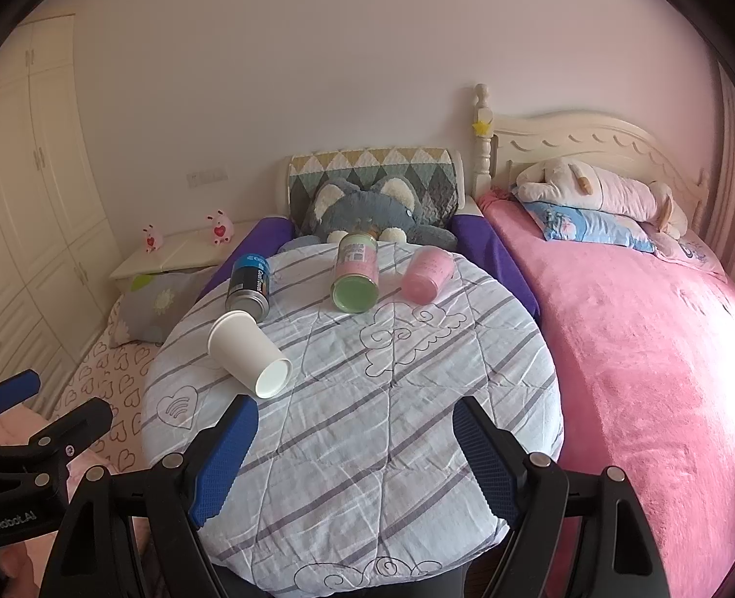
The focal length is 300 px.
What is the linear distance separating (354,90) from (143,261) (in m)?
1.34

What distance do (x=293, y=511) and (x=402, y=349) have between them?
21.9 cm

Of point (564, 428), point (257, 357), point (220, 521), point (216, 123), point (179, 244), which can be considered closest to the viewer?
point (220, 521)

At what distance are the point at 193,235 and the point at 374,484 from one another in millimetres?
1600

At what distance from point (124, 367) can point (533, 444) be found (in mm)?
1337

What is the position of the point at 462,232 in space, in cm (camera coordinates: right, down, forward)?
(31.1, -22.1, 93.3)

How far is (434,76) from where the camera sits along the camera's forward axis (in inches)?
37.74

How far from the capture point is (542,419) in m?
0.26

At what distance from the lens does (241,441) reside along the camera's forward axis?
0.305 ft

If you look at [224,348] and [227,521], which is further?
[224,348]

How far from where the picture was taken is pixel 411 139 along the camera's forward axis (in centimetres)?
113.8

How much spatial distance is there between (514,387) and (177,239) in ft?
5.54

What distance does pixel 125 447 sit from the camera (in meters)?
0.63

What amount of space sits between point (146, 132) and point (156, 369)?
1.54 m

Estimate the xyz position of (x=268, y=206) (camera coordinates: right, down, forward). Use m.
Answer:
(-0.476, -0.455, 1.360)

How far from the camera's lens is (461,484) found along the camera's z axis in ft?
0.70

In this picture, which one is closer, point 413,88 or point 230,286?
point 230,286

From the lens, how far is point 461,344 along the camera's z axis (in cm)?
35.2

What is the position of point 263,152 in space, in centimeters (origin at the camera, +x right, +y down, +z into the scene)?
(-46.7, -68.4, 120.7)

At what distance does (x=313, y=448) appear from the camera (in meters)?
0.26

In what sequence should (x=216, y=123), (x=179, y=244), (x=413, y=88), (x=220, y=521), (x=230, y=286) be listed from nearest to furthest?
(x=220, y=521) < (x=230, y=286) < (x=413, y=88) < (x=216, y=123) < (x=179, y=244)

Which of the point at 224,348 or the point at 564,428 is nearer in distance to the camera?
the point at 224,348

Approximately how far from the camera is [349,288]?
1.299ft
